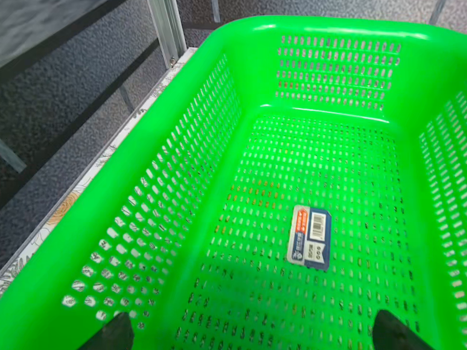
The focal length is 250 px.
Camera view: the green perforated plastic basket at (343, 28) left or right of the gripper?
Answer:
right
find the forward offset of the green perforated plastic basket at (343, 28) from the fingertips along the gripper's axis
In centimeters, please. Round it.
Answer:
24 cm
